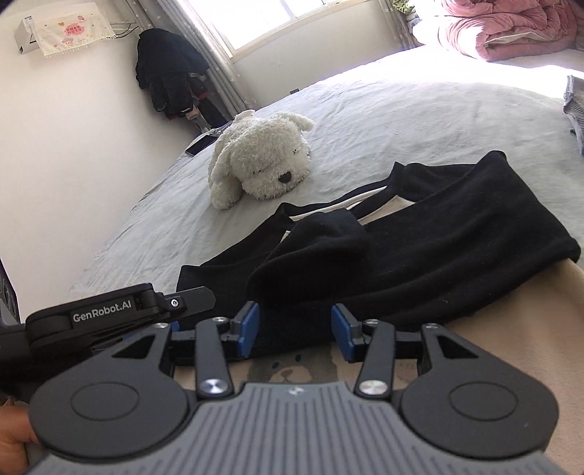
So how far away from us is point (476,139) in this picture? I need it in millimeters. 272
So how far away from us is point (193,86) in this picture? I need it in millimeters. 1979
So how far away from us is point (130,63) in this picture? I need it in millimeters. 1753
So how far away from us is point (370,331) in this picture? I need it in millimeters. 92
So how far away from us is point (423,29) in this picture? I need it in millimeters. 757
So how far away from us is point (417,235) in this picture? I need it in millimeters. 207
